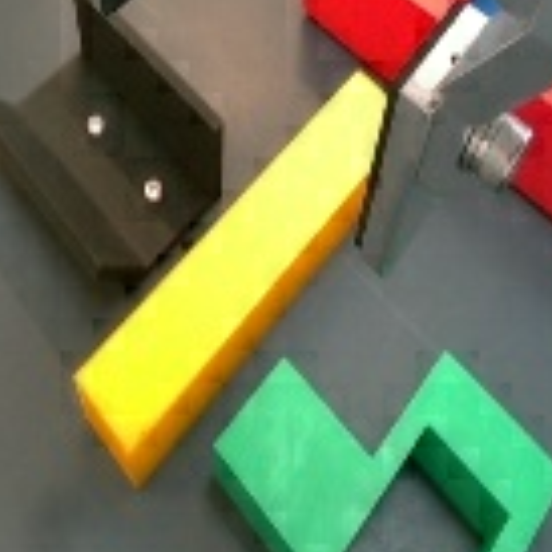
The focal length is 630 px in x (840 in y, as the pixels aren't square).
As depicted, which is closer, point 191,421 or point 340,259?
point 191,421

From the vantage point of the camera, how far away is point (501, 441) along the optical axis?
0.933 feet

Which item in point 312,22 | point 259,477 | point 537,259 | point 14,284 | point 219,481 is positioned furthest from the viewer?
point 312,22

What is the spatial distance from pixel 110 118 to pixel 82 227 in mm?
78

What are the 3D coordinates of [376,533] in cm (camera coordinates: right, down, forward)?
(4.4, 8.6, 29.4)

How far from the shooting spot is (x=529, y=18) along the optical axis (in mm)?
95

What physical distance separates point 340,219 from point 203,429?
0.106 metres

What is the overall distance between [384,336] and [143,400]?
0.429ft

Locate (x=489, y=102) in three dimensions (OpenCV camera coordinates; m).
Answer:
(0.035, -0.022, 0.108)

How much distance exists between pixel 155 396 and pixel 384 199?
16.2cm

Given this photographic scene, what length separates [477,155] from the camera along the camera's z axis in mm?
122

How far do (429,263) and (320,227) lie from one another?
7.5 centimetres

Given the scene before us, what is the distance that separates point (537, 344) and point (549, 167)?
72 millimetres

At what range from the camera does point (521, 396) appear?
1.071ft

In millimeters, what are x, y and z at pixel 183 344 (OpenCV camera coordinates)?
(-42, 23, 279)

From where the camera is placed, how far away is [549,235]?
1.203 ft

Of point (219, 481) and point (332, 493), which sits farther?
point (219, 481)

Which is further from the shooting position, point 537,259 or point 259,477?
point 537,259

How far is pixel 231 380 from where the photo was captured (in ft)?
1.033

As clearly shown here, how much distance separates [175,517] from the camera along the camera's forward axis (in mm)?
287

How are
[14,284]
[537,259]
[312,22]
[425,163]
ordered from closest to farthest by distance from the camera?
1. [425,163]
2. [14,284]
3. [537,259]
4. [312,22]

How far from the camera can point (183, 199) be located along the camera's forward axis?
13.61 inches

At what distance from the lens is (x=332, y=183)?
0.321 meters
